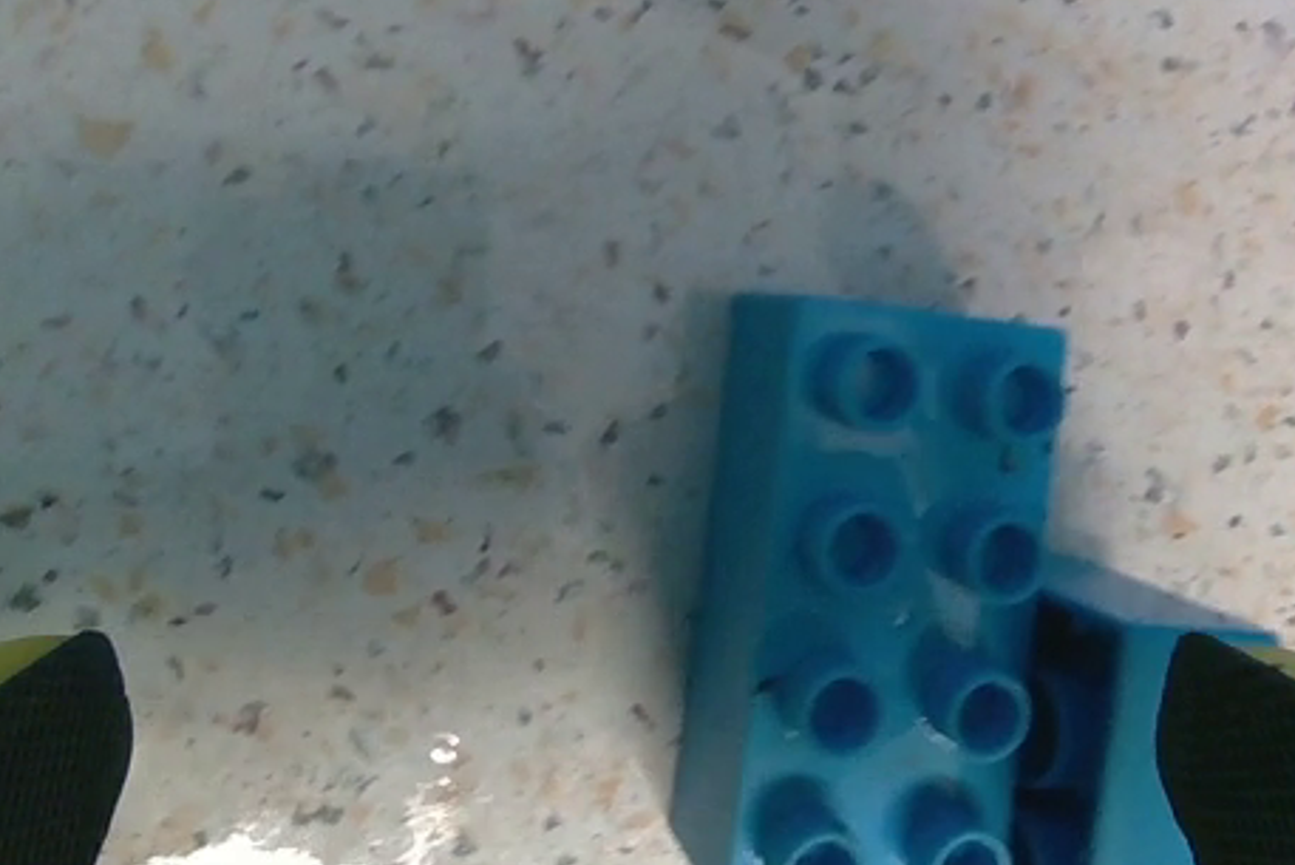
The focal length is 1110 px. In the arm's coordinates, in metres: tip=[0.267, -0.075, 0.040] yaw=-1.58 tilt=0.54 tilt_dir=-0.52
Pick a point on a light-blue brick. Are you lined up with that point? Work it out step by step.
Light-blue brick: at (857, 608)
Where the gripper would land: (566, 597)
Error right in the picture ≈ 0.026 m
Error up in the picture ≈ 0.003 m
Picture right, in the arm's axes = (cos(yaw), sin(yaw)) = (cos(-1.58), sin(-1.58)) = (-0.009, -1.000)
Picture up, in the arm's axes = (-sin(yaw), cos(yaw)) = (1.000, -0.009)
Move = error right × picture right + error up × picture up = 0.026 × (-0.009, -1.000) + 0.003 × (1.000, -0.009) = (0.003, -0.026) m
Target = tip + move = (0.267, -0.075) + (0.003, -0.026) = (0.270, -0.101) m
Length of the move = √(0.003² + (-0.026)²) = 0.026 m
Lined up (within 0.02 m)? 0.026 ≥ 0.02, so no
